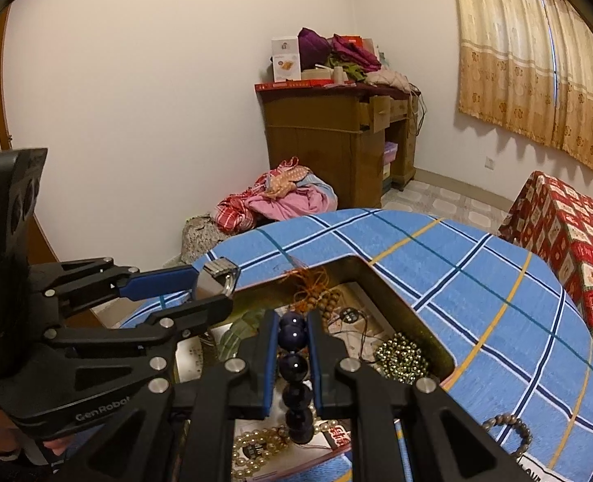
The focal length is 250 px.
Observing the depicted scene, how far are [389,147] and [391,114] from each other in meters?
0.228

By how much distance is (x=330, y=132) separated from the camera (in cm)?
108.2

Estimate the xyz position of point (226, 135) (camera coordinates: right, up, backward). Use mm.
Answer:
(-344, 528, -1140)

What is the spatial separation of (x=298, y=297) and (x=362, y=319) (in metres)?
0.064

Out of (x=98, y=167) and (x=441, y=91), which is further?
(x=441, y=91)

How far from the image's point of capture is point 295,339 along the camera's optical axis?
0.103 meters

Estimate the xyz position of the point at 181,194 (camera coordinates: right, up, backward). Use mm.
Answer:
(-531, 222, -1066)

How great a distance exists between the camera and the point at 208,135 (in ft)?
3.481

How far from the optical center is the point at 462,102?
1351mm

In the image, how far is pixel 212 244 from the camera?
108.9 centimetres

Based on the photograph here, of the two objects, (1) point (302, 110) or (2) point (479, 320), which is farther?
(1) point (302, 110)

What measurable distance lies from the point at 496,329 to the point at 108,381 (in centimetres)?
30.3

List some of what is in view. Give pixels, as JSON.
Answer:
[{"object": "brown bead bracelet", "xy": [509, 432]}, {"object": "pearl strand", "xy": [256, 451]}, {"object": "dark blue bead bracelet", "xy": [295, 369]}]

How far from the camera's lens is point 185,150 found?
0.997 m

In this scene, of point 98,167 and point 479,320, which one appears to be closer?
point 479,320

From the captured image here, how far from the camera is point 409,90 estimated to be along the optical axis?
122.2 cm

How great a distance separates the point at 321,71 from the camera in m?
1.066

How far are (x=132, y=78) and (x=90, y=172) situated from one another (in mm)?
401
